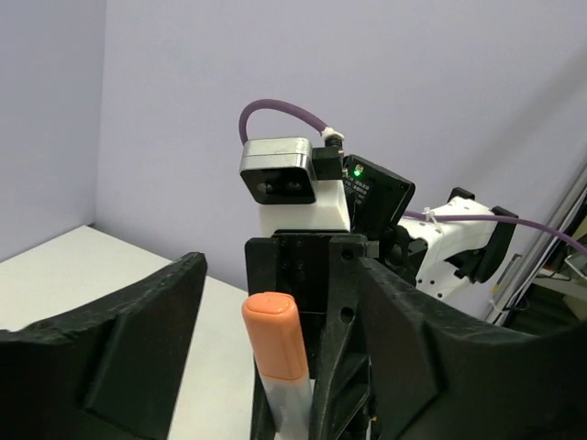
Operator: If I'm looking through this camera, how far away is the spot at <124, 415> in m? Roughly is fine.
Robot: 0.08 m.
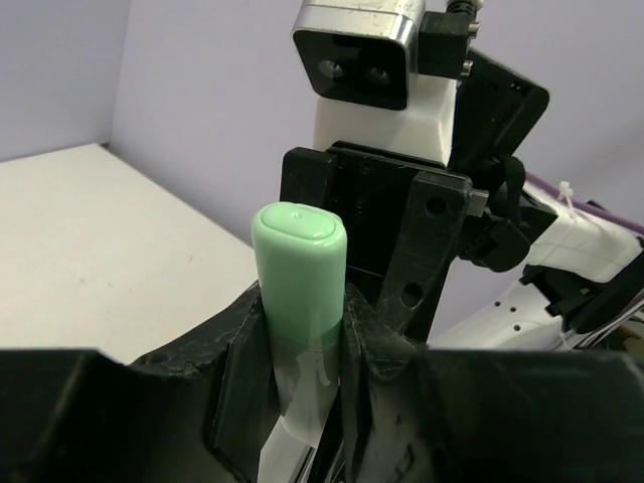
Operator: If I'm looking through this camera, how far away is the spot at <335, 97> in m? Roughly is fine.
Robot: 0.16 m.
